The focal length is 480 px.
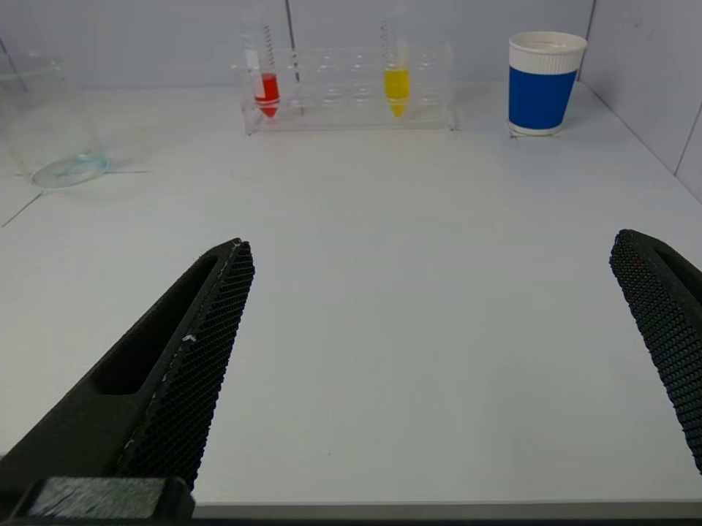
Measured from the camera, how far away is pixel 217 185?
46.0 centimetres

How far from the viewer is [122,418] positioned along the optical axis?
0.07 metres

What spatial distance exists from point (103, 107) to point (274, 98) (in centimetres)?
26.8

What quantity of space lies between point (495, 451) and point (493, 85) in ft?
1.80

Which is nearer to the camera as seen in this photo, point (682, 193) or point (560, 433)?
point (560, 433)

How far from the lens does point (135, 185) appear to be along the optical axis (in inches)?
18.57

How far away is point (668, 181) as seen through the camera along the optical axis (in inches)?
16.21

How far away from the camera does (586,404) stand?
237 millimetres

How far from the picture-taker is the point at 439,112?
21.45 inches

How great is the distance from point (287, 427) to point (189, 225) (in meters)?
0.22

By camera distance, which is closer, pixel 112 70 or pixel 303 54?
pixel 303 54

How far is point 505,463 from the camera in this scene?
0.22m

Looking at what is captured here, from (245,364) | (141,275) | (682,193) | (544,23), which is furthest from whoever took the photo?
(544,23)

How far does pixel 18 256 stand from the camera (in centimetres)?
39.0

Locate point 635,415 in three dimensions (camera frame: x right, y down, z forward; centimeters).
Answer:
(14.6, 7.8, 22.9)

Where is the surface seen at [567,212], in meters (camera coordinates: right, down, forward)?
(0.181, -0.042, 0.382)

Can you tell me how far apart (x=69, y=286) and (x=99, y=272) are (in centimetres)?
2.1

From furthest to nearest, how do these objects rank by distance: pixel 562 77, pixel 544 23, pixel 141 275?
1. pixel 544 23
2. pixel 562 77
3. pixel 141 275

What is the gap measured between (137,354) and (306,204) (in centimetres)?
33.5

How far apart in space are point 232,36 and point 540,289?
0.56m

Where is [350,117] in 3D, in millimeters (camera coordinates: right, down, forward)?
(1, -168, 553)

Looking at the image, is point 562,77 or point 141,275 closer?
point 141,275

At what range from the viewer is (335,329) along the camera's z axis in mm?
298
